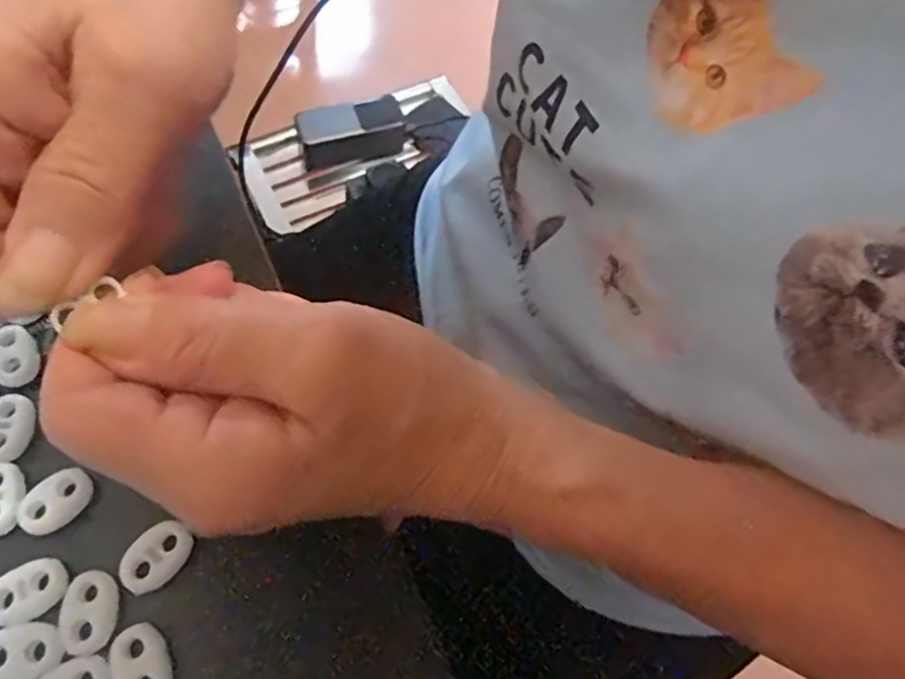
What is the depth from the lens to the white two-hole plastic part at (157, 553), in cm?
19.5
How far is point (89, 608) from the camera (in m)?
0.185
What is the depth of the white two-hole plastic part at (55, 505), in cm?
20.1
